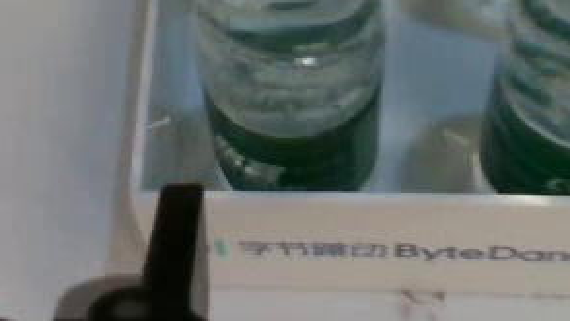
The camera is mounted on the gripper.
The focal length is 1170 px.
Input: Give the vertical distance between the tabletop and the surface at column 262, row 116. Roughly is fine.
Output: 0.11m
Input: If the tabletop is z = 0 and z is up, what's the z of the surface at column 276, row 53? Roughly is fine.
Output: 0.14m
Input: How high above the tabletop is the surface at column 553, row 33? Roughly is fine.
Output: 0.14m
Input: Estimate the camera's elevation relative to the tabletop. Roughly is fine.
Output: 0.43m
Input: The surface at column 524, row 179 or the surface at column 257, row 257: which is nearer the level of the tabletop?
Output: the surface at column 257, row 257
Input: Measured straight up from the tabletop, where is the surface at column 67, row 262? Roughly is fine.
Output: 0.00m
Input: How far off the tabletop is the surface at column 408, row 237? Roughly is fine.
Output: 0.05m
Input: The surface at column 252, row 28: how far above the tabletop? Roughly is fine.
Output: 0.14m
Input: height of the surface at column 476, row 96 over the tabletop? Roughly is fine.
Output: 0.00m
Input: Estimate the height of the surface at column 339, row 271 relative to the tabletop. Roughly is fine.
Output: 0.02m
